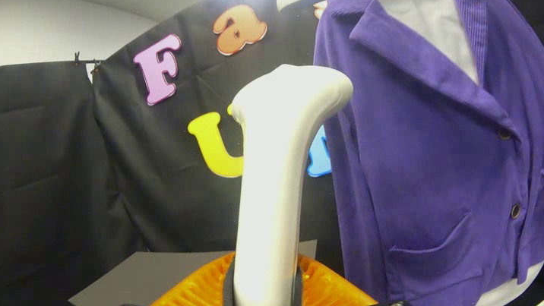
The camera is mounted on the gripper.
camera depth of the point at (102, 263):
31.2 inches
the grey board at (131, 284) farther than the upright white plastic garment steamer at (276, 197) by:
12.7 inches
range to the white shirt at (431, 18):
8.4 inches
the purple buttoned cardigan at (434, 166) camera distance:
9.3 inches
